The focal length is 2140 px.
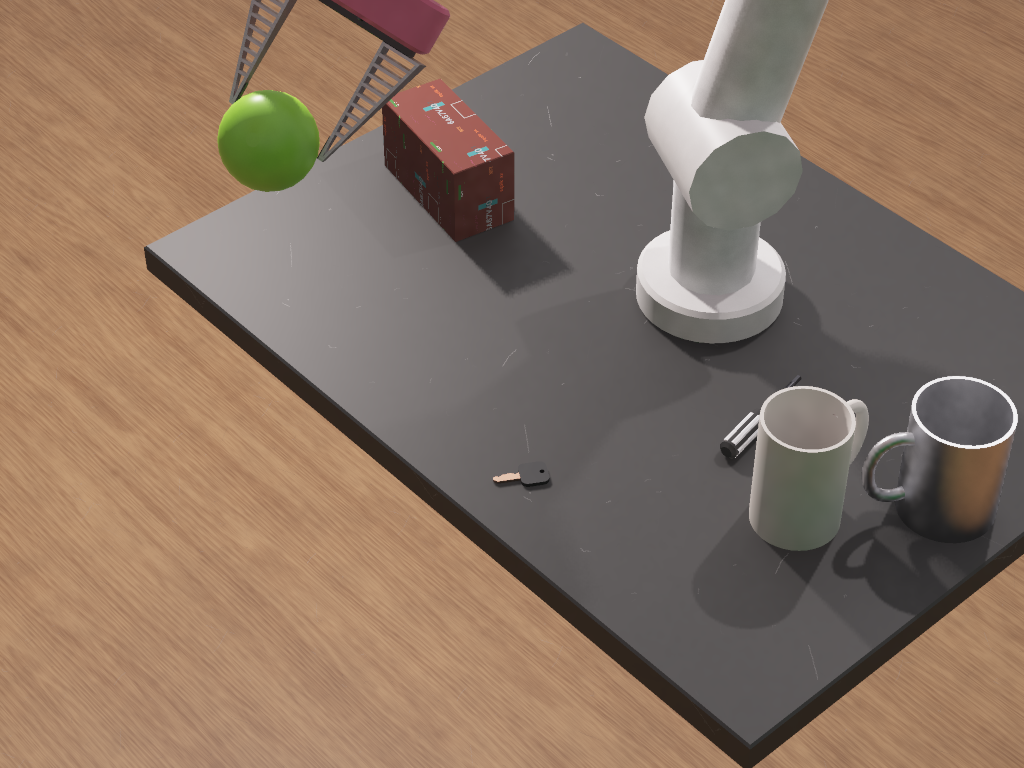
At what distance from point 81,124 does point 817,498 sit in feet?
7.373

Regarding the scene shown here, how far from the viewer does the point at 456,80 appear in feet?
12.067

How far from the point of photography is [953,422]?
66.01 inches

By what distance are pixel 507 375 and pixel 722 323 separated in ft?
0.615

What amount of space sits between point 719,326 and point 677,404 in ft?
0.277

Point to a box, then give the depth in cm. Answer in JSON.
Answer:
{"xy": [448, 160], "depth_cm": 188.7}

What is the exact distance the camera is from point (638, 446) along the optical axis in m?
1.737

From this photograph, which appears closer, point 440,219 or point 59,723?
point 440,219

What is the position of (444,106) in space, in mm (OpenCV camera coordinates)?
(-61, -253, 1946)

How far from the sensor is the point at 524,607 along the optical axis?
280.8cm

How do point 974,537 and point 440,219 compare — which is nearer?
point 974,537

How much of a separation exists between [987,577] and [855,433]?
5.94 inches

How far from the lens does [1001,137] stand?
356.2cm

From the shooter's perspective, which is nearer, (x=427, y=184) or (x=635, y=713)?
(x=427, y=184)

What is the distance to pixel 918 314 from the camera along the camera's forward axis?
185.7 cm

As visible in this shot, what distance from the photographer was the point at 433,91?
1.963 metres

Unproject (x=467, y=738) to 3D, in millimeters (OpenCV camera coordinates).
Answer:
(-55, 440, 2651)

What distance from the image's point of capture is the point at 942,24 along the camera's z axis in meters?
3.807
